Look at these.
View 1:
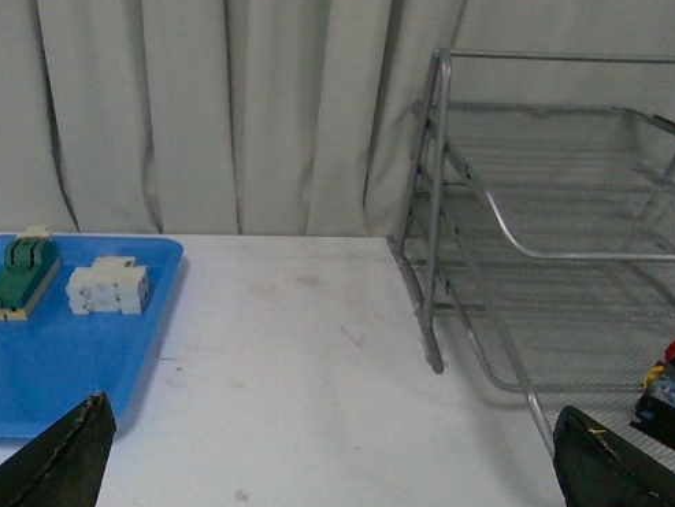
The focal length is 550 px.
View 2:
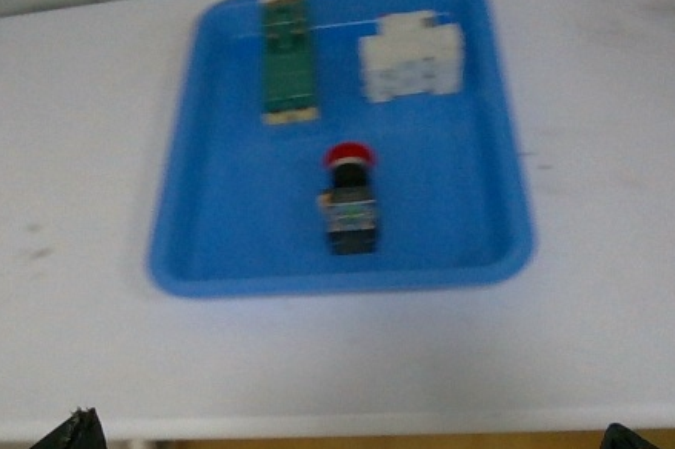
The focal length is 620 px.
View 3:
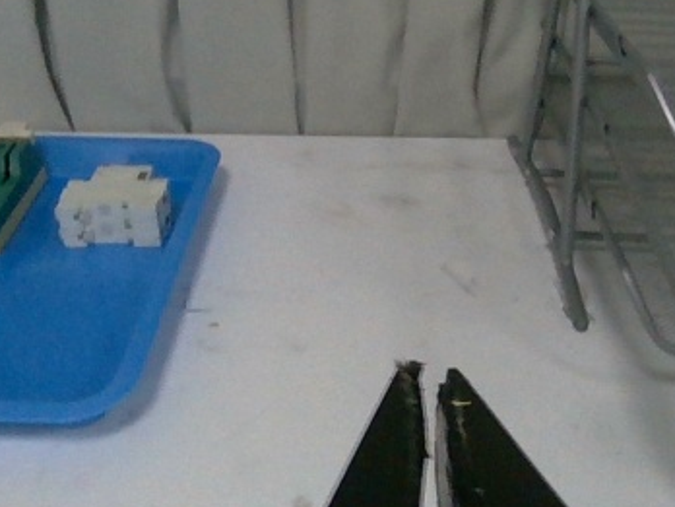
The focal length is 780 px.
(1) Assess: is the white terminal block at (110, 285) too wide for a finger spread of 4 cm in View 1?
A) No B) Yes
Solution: B
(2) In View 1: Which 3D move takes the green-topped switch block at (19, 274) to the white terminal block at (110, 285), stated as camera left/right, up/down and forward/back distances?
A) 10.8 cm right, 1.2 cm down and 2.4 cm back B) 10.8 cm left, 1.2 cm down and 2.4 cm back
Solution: A
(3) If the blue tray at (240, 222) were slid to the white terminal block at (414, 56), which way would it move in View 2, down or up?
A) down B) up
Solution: B
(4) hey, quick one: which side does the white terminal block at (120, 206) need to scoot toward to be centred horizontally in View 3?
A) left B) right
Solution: B
